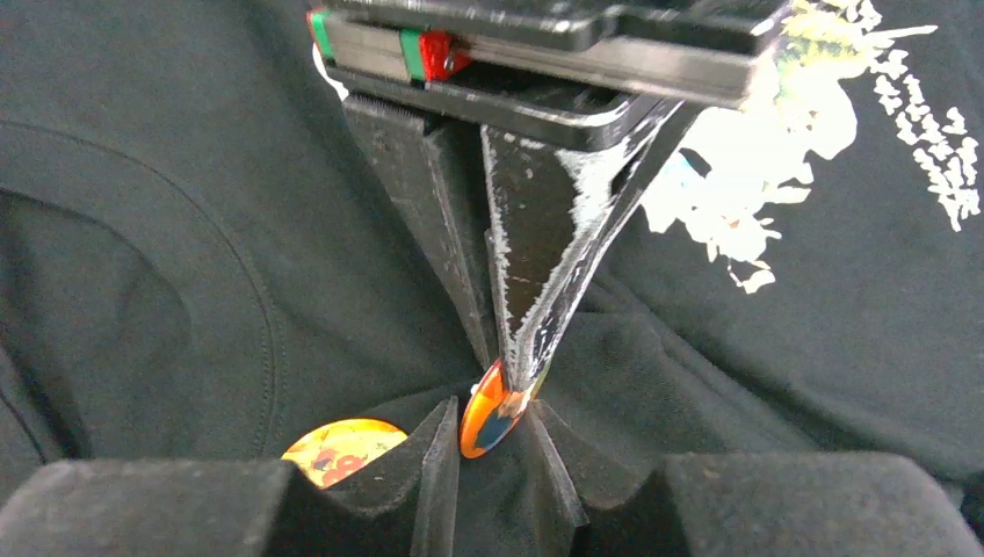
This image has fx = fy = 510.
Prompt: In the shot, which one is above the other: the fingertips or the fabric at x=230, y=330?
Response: The fabric at x=230, y=330

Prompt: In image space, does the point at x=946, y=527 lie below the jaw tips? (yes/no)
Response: Yes

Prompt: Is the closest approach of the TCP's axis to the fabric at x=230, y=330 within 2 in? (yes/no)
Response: No

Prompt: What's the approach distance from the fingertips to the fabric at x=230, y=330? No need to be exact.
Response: 3 cm

